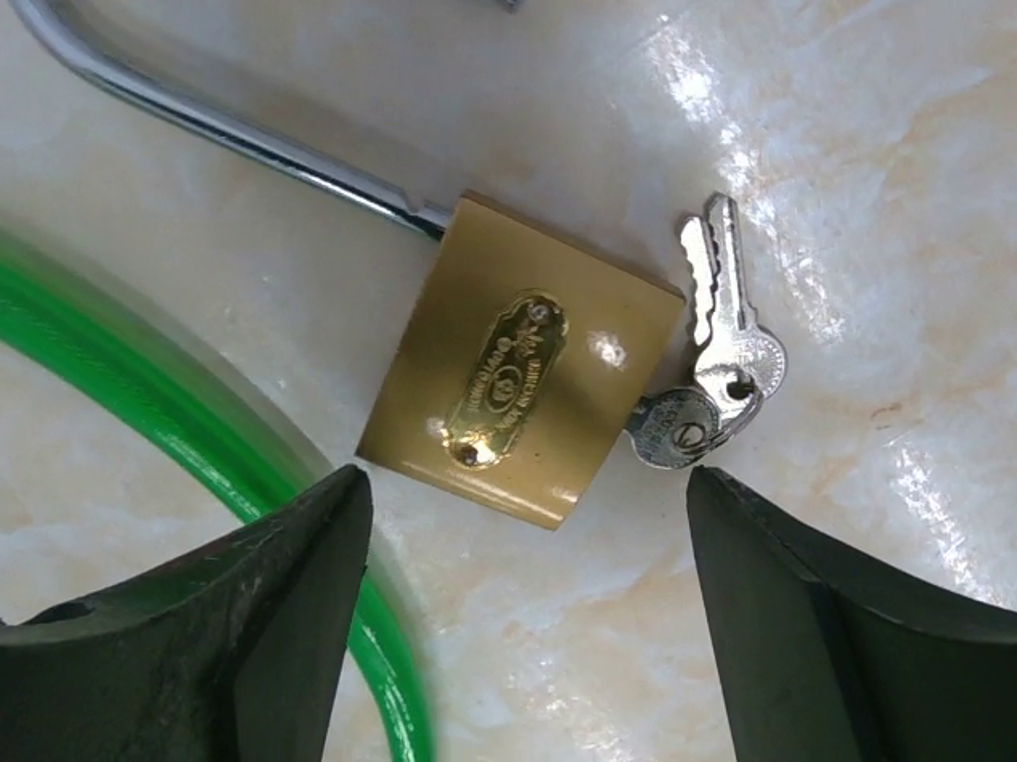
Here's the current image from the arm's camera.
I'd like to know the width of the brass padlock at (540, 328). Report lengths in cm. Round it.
Approx. 5 centimetres
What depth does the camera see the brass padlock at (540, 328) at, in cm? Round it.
Approx. 13 centimetres
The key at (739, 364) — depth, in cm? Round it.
Approx. 14 centimetres
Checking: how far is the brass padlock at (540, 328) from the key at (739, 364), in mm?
Approx. 44 millimetres
